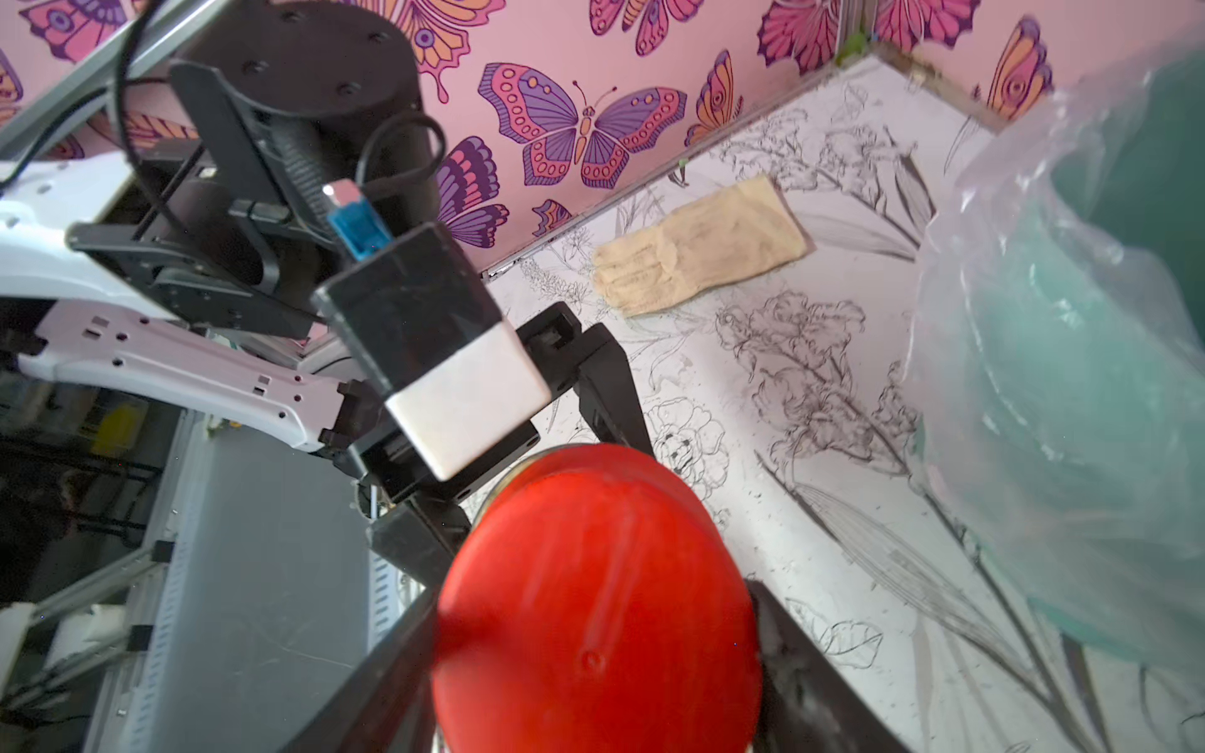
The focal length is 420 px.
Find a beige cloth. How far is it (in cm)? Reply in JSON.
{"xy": [730, 236], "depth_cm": 51.6}
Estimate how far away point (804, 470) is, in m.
0.384
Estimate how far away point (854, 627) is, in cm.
32.5
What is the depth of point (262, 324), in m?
0.198
